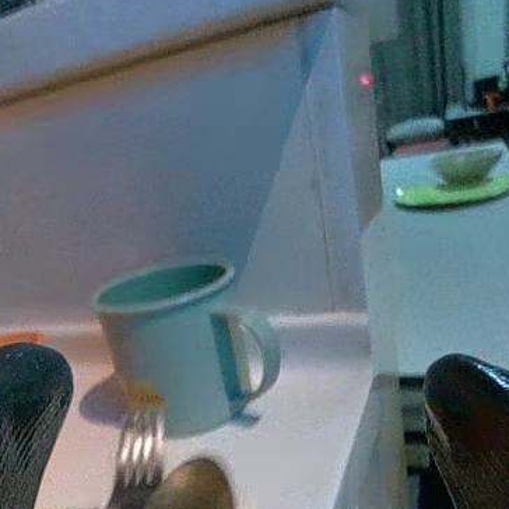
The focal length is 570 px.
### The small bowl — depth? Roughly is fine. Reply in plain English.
Its depth is about 108 cm.

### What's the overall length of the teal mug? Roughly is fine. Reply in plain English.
I'd say 11 cm.

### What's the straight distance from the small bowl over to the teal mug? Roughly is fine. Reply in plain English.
Straight line: 100 cm.

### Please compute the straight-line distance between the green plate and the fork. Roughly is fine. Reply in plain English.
They're about 94 cm apart.

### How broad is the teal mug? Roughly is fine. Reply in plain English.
Probably around 7 cm.

